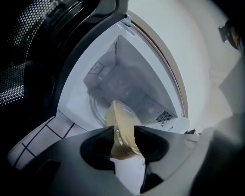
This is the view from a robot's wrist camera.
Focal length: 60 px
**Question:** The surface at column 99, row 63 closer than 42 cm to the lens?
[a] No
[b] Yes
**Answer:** b

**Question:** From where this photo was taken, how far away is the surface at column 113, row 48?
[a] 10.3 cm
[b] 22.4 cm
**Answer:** a

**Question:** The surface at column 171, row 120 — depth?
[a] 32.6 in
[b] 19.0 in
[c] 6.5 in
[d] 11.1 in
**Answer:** c

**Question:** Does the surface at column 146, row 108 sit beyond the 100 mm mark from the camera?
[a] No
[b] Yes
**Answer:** b

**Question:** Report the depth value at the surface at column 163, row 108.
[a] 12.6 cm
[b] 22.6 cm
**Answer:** b

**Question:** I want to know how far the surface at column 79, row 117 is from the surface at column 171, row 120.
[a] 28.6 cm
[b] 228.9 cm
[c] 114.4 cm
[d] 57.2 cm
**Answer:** a

